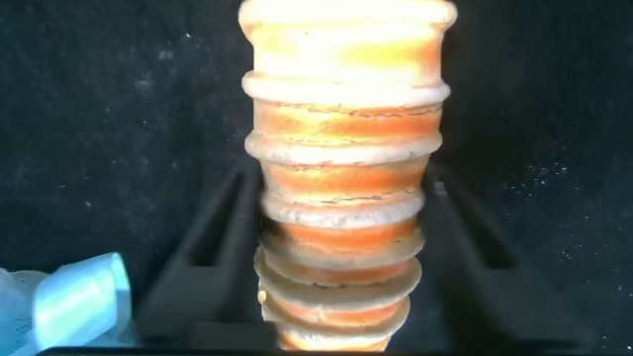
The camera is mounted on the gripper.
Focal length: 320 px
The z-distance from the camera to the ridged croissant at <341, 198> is 10.3 centimetres.
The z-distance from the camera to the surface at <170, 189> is 12.7 centimetres.
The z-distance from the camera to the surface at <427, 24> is 9.0 centimetres.
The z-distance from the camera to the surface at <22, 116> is 11.6 centimetres.
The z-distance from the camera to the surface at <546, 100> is 11.9 centimetres.
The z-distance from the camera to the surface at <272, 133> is 10.4 centimetres.
